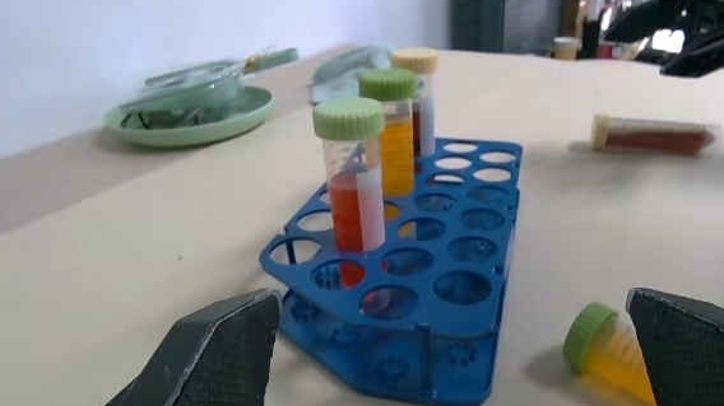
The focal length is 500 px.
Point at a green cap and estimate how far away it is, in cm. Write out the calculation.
Pixel: (349, 120)
Edges: (314, 119), (383, 119)
Size in the image = 383 - 314 = 69 px
Actual size ≈ 3.2 cm
Distance = focal length · actual size / size in the image = 500 · 3.2 / 69 = 23.2 cm
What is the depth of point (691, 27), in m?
0.403
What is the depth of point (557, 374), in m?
0.246
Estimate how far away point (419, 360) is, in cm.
24.6
